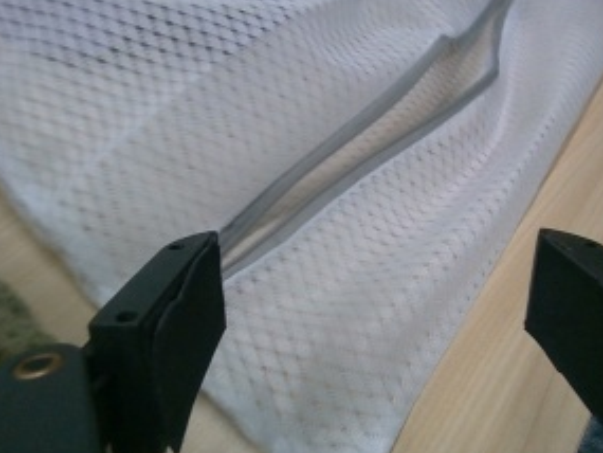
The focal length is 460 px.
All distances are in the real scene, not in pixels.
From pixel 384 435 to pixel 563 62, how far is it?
0.254 meters

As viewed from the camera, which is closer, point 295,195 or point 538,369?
point 538,369

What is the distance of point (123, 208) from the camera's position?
0.642 feet

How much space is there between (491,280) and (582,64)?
0.181 m

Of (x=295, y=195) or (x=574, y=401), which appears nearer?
(x=574, y=401)

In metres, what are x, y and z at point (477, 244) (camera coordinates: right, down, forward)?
(0.077, 0.008, 0.196)

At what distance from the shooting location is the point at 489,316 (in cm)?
17.6

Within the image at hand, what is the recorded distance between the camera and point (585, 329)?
8.0 cm

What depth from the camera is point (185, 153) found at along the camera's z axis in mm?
203

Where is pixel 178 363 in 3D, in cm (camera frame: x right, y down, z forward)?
(-2.1, 2.3, 7.9)

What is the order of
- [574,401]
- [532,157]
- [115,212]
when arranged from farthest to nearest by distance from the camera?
[532,157] > [115,212] > [574,401]

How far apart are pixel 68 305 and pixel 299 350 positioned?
0.089m

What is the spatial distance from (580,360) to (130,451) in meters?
0.079

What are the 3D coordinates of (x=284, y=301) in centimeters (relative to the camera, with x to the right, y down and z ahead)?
(-0.6, 2.9, 17.7)

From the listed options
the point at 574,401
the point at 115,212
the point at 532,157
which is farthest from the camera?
the point at 532,157

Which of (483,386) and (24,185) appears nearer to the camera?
(483,386)

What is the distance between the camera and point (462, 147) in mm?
230

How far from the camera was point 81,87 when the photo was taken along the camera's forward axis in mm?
206

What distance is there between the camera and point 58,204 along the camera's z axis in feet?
0.642

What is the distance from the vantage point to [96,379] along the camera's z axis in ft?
0.227

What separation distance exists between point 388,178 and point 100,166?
12.6cm

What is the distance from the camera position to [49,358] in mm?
68

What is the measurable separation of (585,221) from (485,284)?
0.215 feet
